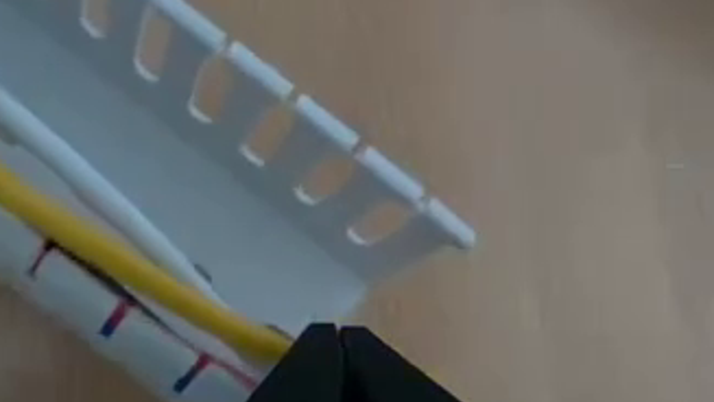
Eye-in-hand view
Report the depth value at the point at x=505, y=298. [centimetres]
16.8 centimetres

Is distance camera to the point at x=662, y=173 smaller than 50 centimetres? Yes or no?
yes

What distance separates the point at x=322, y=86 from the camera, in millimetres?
163 millimetres

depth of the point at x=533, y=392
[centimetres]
16.5 centimetres

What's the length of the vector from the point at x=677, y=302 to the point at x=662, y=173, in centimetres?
3.3 centimetres

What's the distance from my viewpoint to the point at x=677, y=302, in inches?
7.3 inches

